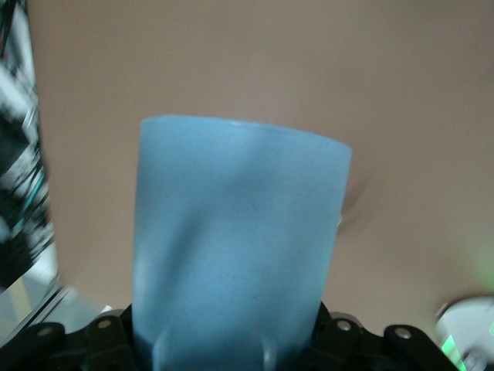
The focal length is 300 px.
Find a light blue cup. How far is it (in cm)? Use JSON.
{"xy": [239, 201], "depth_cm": 8.4}
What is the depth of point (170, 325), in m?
0.09
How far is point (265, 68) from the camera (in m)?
0.44
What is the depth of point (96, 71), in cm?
51.5
